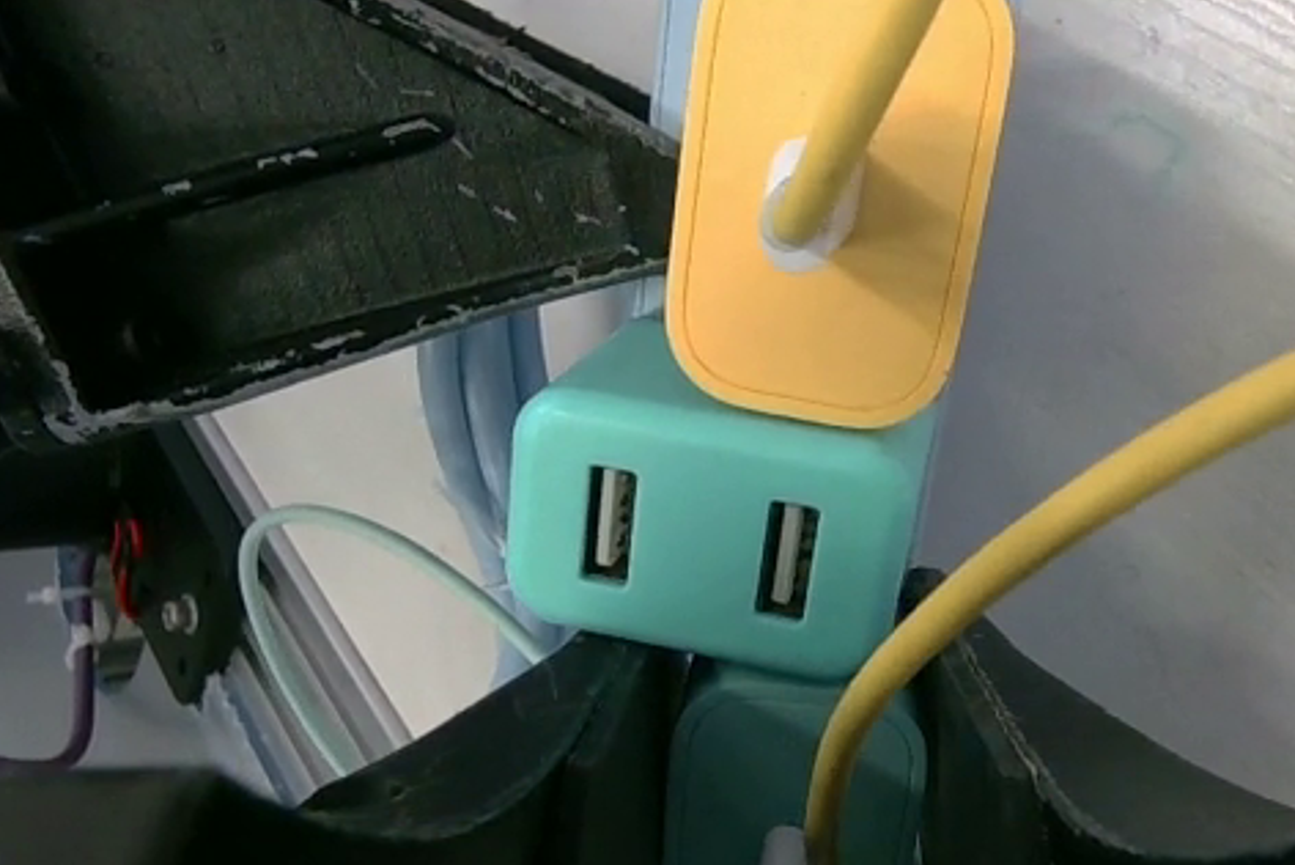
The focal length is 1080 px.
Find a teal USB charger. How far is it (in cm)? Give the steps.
Location: (690, 523)
Edge pixels: (514, 451), (913, 538)
Span in the image = √((913 − 514)² + (538 − 451)²) = 408 px
Physical span ≈ 4.0 cm
Depth = focal length × physical span ÷ span in the image = 1080 × 4.0 ÷ 408 = 10.6 cm
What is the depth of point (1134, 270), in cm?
16.2
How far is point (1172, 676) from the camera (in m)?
0.161
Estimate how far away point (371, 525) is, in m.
0.306
